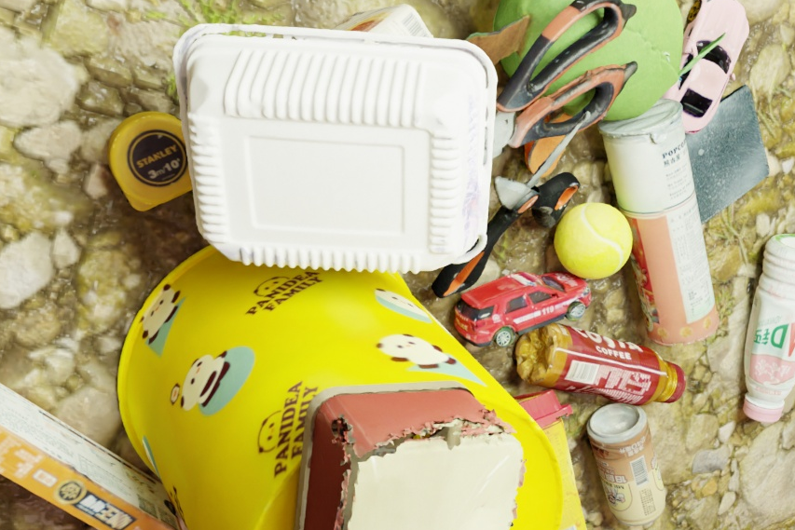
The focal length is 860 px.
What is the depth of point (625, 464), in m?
0.804
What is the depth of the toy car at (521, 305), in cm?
71.3
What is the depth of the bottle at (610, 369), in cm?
78.1
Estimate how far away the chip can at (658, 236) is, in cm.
75.4
